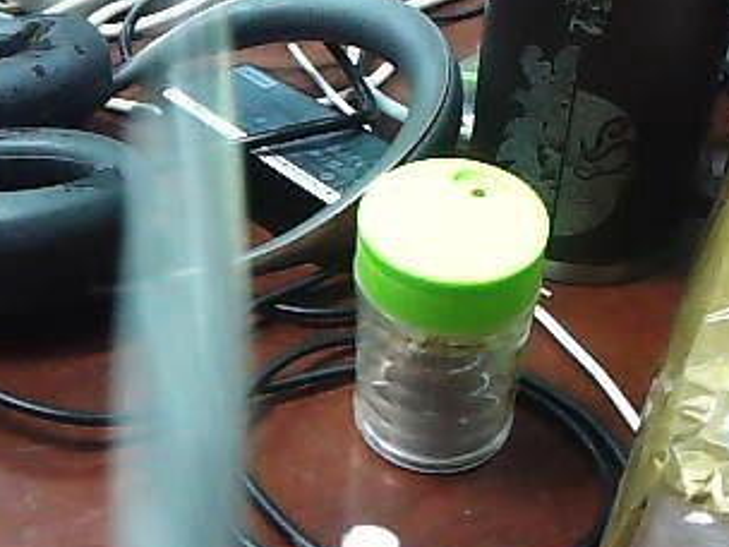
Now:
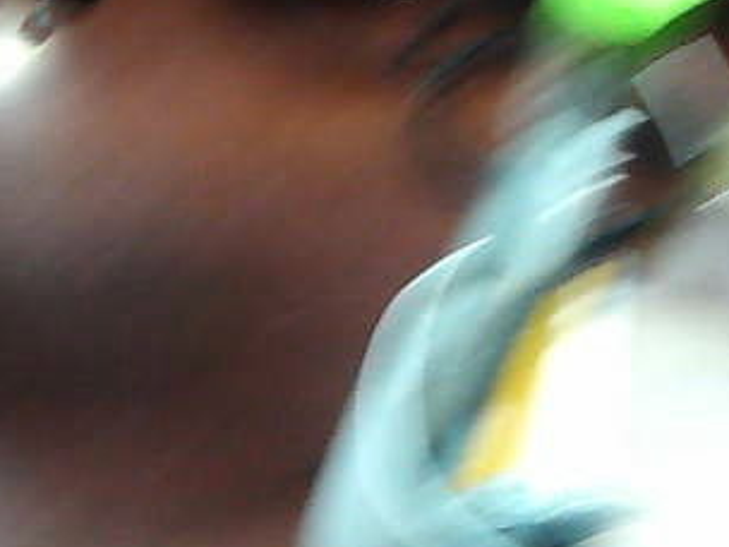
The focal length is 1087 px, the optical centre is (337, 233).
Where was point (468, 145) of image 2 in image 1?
[300, 500]
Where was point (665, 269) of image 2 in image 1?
out of view
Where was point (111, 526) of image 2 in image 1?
out of view
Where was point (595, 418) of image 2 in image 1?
out of view
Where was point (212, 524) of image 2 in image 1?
out of view
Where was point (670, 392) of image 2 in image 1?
out of view
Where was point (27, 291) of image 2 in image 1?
out of view
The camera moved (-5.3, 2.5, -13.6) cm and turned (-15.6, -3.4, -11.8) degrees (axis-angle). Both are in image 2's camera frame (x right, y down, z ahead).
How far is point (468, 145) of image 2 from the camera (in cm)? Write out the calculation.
In image 1: (300, 500)
Lens distortion: small
With the camera's turn undone = (300, 500) rotated by (15.6, 3.4, 11.8) degrees = (342, 194)
Parallax in x = 342 - 468 = -126 px
Pixels from centre = 342 - 337 = 5 px
Depth = (focal length * move right - pixels from centre * move ahead) / parallax = (1087 * (-5.3) - 5 * (-13.6)) / (-126) = (-5761.1 - (-68)) / (-126) = -5693.1 / (-126) = 45.2 cm
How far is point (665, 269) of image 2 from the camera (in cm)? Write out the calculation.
In image 1: out of view, so can't triangulate
Depth by eye: about 37.8 cm
